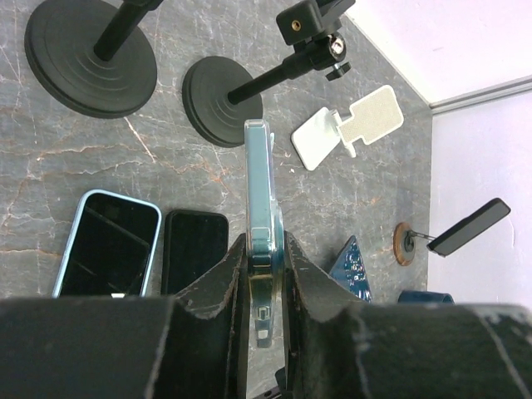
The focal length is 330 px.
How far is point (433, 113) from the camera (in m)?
0.914
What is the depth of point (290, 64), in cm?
31.0
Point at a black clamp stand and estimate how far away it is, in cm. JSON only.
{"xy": [96, 72], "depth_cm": 29.5}
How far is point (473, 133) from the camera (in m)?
0.834
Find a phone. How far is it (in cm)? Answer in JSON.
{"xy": [110, 251], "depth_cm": 29.6}
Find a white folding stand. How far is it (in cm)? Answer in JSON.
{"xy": [376, 116], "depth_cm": 47.0}
